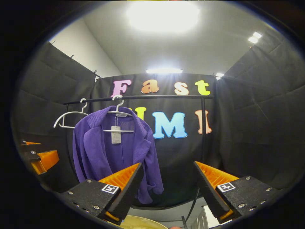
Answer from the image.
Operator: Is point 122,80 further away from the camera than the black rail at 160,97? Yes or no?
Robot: yes
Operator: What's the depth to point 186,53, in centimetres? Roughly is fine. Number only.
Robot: 205
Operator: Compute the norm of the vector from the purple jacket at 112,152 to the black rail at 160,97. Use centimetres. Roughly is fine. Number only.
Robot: 38
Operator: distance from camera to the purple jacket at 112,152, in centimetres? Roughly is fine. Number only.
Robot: 44
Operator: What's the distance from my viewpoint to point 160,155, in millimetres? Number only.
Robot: 944
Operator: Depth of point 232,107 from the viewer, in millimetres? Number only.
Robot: 755
